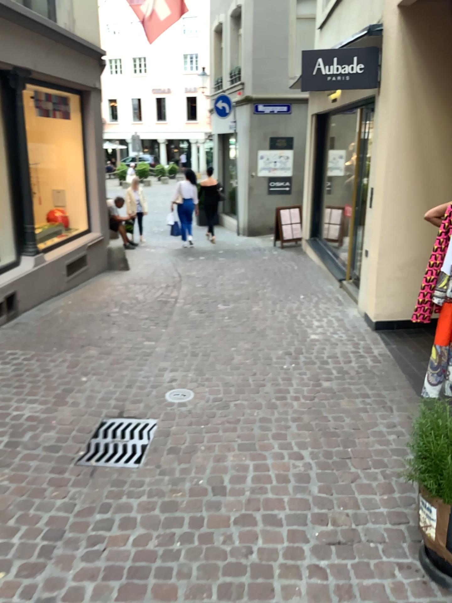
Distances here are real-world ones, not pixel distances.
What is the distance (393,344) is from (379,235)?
3.30ft

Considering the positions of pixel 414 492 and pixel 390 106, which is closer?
pixel 414 492

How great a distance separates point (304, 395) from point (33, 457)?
180 centimetres

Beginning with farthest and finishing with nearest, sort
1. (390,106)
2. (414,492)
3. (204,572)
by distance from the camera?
1. (390,106)
2. (414,492)
3. (204,572)

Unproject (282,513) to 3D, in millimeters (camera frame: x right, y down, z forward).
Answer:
(266, 1012, 2354)

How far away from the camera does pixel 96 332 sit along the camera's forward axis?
4.95 m

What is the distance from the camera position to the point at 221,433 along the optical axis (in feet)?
10.2

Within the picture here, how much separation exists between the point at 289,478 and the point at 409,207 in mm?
2995

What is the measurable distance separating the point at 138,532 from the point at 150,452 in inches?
27.4

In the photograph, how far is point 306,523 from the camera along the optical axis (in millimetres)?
2289

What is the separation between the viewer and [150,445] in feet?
9.88

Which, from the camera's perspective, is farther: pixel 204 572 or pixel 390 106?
pixel 390 106

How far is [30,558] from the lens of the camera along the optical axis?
210 cm

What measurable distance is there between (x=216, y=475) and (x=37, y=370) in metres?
2.00

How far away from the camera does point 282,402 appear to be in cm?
348

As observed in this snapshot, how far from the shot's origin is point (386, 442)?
2.94 metres

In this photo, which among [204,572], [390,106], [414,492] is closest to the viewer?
[204,572]

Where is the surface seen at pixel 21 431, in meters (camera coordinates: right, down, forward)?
(-1.25, 0.84, 3.12)

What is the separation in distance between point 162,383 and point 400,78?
10.7ft

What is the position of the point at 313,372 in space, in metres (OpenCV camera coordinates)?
(0.69, 0.60, 3.98)

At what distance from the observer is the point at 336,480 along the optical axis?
2600mm

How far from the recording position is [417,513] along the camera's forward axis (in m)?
2.14
